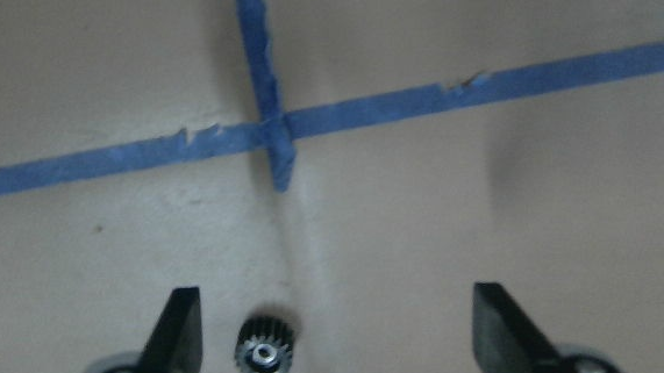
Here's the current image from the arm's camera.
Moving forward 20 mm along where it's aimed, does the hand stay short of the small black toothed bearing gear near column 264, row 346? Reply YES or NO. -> YES
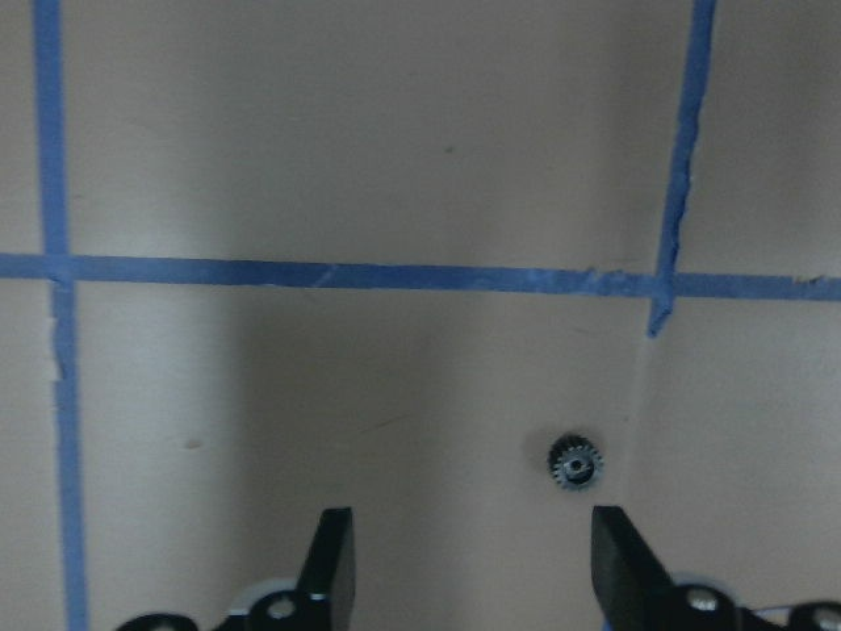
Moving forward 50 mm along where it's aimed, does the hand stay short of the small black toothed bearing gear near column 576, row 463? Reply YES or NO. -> YES
